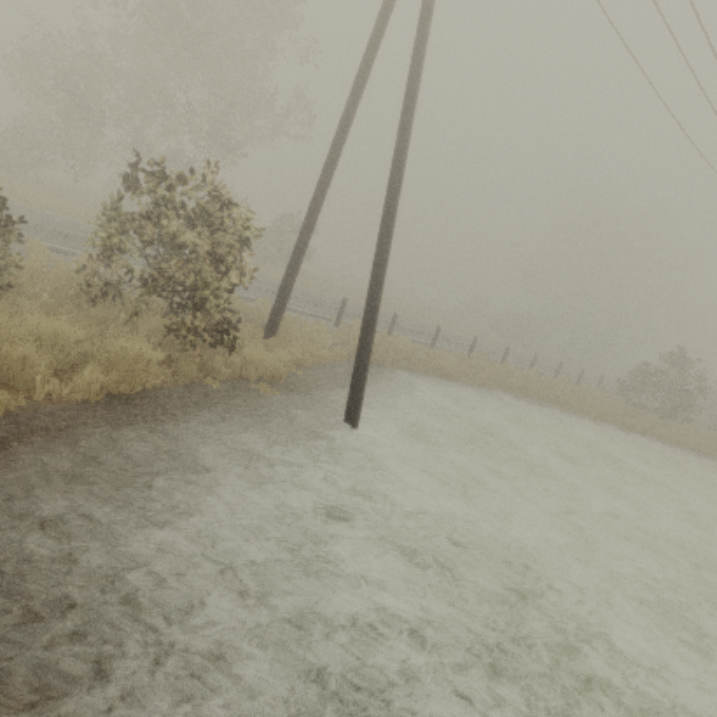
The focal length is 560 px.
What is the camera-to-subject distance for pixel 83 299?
9.97 metres

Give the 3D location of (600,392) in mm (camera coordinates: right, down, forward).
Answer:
(11851, 1747, 27209)

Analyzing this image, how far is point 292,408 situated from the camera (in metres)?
9.53

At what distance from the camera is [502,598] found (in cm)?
597

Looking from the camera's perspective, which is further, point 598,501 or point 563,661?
point 598,501

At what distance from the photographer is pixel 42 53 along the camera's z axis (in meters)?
30.4

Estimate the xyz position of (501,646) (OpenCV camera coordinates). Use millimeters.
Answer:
(1338, 2702, 5096)

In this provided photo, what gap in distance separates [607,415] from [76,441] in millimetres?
21120

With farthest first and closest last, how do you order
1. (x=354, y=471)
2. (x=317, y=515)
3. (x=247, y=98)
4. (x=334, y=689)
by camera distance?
(x=247, y=98) > (x=354, y=471) > (x=317, y=515) > (x=334, y=689)

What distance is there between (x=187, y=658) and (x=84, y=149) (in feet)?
101

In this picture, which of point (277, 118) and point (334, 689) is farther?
point (277, 118)

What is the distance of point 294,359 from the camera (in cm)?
1238

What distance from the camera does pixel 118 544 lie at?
14.6 ft

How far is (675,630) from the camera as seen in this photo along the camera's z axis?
22.4ft

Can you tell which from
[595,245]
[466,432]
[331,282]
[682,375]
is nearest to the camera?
[466,432]

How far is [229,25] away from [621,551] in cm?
3119

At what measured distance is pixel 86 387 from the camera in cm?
676

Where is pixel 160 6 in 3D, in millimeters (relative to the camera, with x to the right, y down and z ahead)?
(-8777, -15535, 25674)

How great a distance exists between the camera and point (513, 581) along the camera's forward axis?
254 inches

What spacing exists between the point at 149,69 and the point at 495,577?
29.7m

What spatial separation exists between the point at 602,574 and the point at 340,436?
433 cm

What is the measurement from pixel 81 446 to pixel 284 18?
101ft
